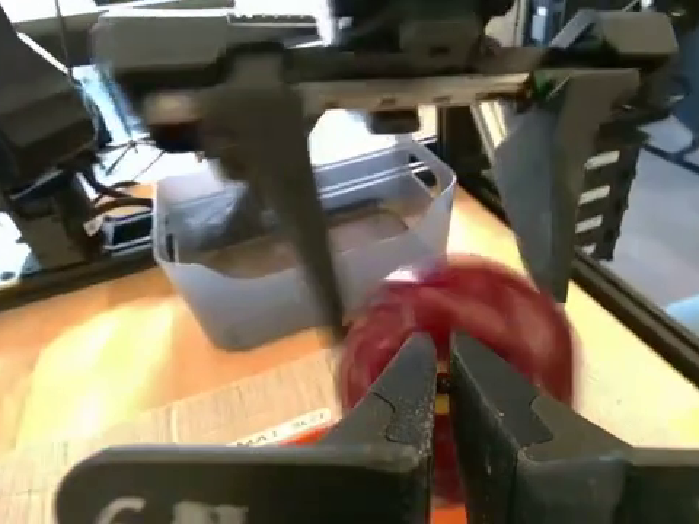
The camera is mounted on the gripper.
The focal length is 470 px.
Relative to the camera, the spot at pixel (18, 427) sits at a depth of 12 inches.
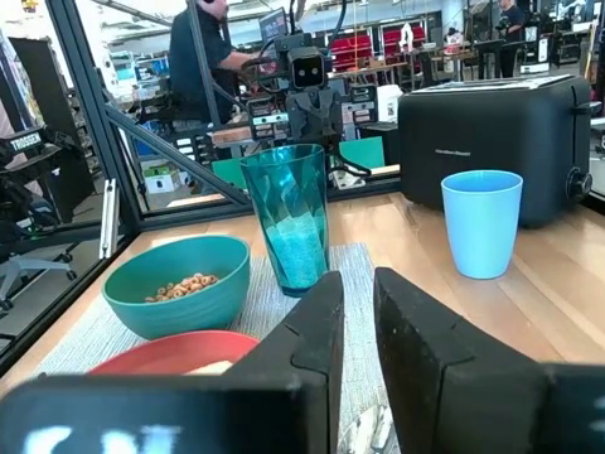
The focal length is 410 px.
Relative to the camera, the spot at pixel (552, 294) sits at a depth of 15 inches.
